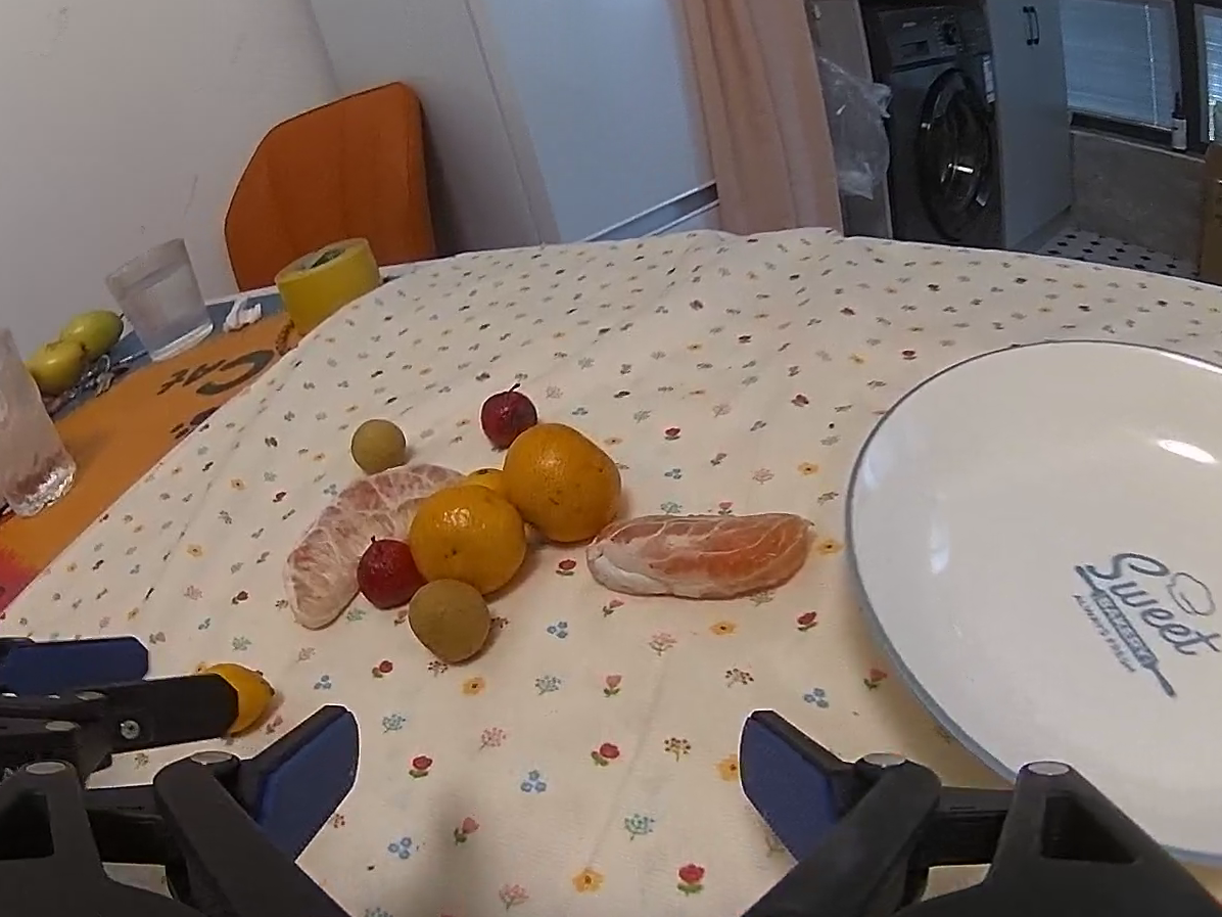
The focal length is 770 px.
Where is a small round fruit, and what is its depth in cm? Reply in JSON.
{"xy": [449, 616], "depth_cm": 23.9}
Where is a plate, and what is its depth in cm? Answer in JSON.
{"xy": [1095, 542], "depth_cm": 20.2}
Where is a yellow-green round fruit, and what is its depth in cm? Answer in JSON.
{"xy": [96, 330], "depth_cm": 74.2}
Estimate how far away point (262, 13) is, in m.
1.065
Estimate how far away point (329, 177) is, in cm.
111.7
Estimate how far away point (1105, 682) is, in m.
0.167
